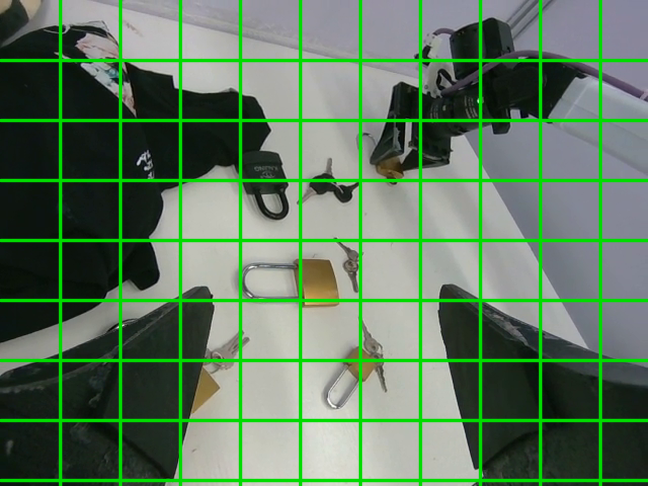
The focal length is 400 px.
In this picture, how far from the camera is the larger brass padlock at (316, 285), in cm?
44.7 centimetres

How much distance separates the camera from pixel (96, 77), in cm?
34.8 centimetres

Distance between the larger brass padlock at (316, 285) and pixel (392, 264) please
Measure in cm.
14.5 centimetres

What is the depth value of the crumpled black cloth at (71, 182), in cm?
27.2 centimetres

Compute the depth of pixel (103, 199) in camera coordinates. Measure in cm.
29.2 centimetres

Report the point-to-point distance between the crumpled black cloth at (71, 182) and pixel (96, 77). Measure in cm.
13.3 centimetres

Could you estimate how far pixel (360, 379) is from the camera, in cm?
42.8 centimetres

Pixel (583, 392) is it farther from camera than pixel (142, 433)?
no

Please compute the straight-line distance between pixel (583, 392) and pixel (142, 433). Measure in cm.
9.3 centimetres

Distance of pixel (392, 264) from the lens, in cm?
54.9 centimetres

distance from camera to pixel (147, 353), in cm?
9.6 centimetres

